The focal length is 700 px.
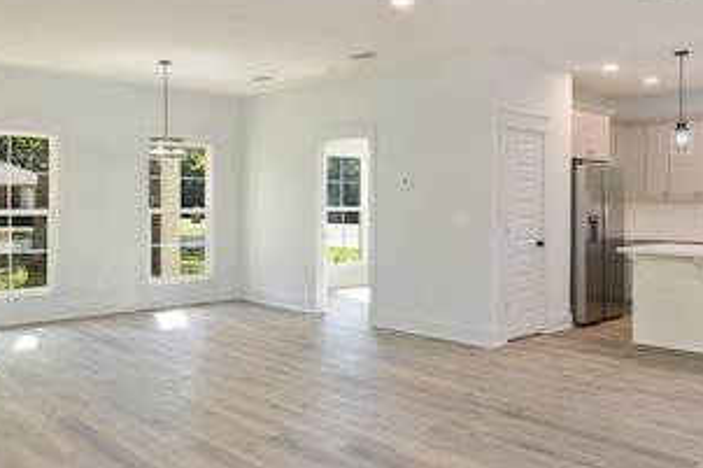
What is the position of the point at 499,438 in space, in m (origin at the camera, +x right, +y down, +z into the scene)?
(0.86, 1.17, 4.00)

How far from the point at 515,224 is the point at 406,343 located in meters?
1.55

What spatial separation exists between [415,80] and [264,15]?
225cm

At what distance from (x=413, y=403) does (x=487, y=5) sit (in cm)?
282

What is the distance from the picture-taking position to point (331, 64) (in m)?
7.06

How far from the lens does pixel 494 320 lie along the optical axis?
6.43m

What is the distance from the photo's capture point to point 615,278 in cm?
793

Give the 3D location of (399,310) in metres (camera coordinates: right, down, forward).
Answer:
(0.53, 0.80, 7.36)

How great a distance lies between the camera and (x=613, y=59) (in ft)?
21.5

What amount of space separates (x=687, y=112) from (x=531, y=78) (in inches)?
118

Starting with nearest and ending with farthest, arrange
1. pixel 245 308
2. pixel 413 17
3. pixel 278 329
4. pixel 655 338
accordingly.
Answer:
pixel 413 17
pixel 655 338
pixel 278 329
pixel 245 308

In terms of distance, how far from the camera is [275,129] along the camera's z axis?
29.8 ft

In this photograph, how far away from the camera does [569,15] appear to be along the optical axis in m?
5.02

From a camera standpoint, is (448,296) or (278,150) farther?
(278,150)

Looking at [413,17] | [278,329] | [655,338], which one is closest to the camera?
[413,17]

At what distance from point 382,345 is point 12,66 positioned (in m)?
4.89

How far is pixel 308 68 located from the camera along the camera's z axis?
289 inches

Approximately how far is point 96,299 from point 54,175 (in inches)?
59.3

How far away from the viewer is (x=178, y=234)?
9271 millimetres

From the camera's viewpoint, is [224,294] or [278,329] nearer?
[278,329]

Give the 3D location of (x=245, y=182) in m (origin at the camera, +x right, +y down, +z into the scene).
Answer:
(-1.41, -0.71, 9.67)

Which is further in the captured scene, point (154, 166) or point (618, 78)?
point (154, 166)

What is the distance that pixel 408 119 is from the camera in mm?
7146
